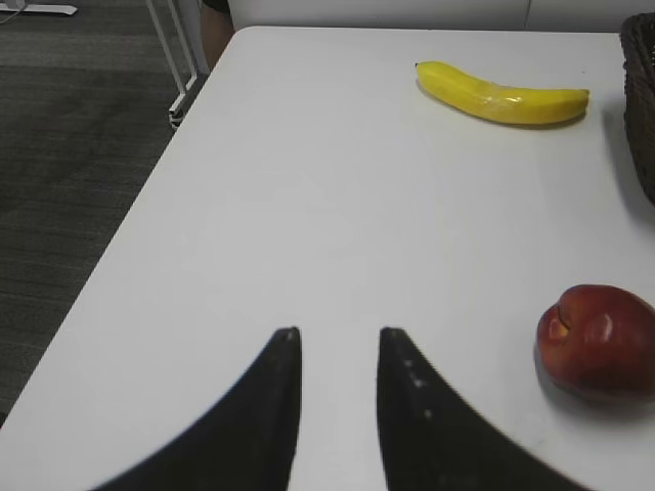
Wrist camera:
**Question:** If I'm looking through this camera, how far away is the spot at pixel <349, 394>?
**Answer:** about 33.3 centimeters

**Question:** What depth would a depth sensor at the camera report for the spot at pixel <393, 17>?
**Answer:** about 61.6 centimeters

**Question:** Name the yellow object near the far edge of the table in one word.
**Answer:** Banana

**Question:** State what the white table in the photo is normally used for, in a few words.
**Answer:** Holding objects on its surface.

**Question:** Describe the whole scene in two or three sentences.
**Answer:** A white table holds a yellow banana near its far edge and a red apple on the right side. Part of a dark basket-like object shows at the right edge, and dark gripper fingers reach in from the bottom. A dark grey floor is visible to the left of the table.

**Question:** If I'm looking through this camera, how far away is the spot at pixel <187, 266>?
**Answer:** about 41.1 centimeters

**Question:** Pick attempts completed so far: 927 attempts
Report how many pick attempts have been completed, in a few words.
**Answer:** 927 attempts

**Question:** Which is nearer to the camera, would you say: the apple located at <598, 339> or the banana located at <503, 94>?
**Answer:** the apple

